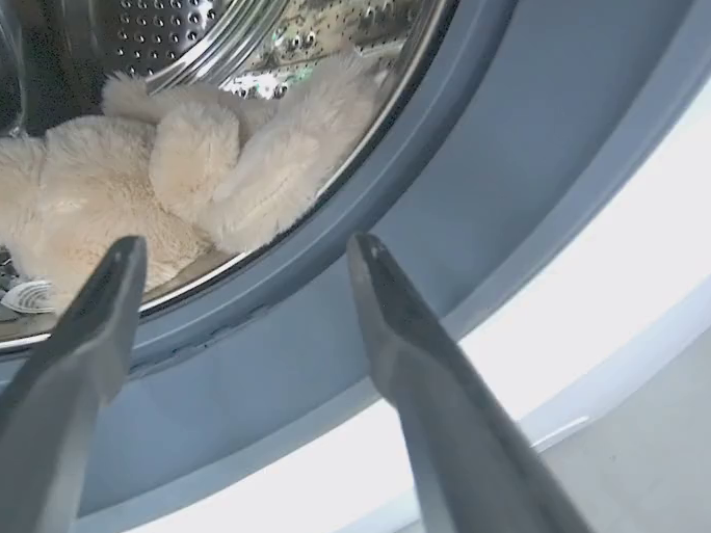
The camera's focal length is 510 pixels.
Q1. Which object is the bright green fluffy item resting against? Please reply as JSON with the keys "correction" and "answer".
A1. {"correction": "The fluffy item is cream or pale beige, not bright green.", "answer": "It is resting against the inside of a metal drum."}

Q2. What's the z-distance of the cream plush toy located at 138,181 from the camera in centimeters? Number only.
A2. 24.0

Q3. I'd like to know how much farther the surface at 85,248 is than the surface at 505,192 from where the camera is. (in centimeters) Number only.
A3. 5.7

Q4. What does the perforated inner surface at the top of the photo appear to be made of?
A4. It appears to be made of shiny metal, most likely stainless steel.

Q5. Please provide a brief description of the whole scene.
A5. The photo looks into the open round mouth of what appears to be a front-loading washing machine, with a soft, fluffy item lying inside its drum. A grey-blue seal and a white outer rim surround the opening. Two dark gripper fingers extend into view from the bottom of the image.

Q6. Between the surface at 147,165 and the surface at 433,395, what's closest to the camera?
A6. surface at 433,395

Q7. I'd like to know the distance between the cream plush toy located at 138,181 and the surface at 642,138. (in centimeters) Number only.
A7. 20.7

